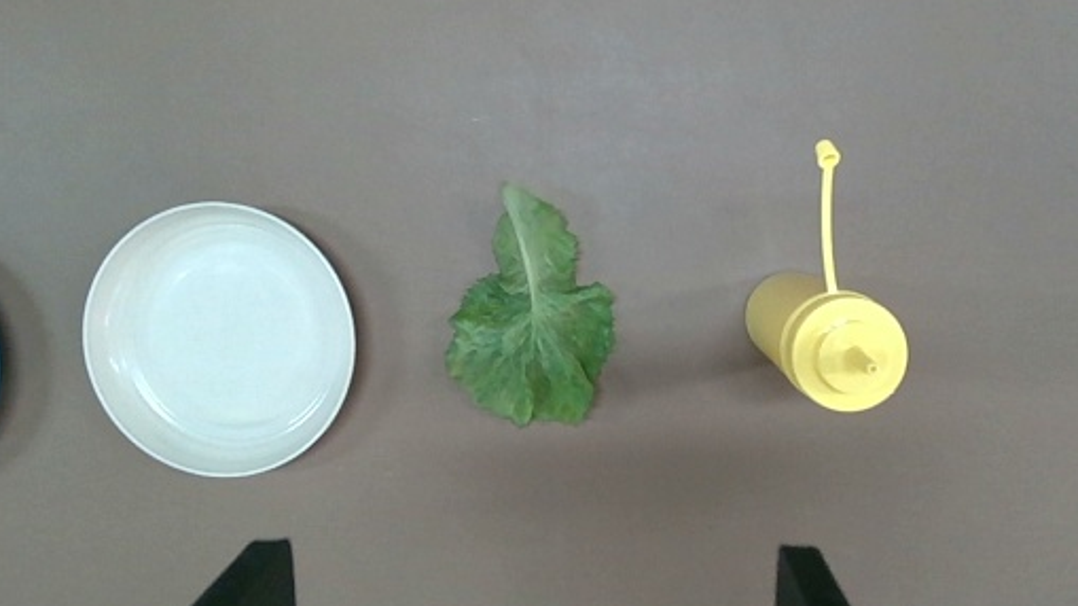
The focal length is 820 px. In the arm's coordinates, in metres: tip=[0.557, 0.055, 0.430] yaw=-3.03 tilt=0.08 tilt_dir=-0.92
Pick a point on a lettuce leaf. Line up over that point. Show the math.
Lettuce leaf: at (534, 333)
Spot straight below the gripper: (602, 324)
Gap right in the picture ≈ -0.048 m
Gap up in the picture ≈ -0.006 m
Picture right, in the arm's axes = (cos(yaw), sin(yaw)) = (cos(-3.03), sin(-3.03)) = (-0.994, -0.111)
Picture up, in the arm's axes = (-sin(yaw), cos(yaw)) = (0.111, -0.994)
Move = gap right × picture right + gap up × picture up = -0.048 × (-0.994, -0.111) + (-0.006) × (0.111, -0.994) = (0.047, 0.011) m
New position = tip + move = (0.557, 0.055) + (0.047, 0.011) = (0.604, 0.066) m
Length of the move = √(0.047² + 0.011²) = 0.048 m
Lined up before the move (within 0.02 m)? 0.048 ≥ 0.02, so no
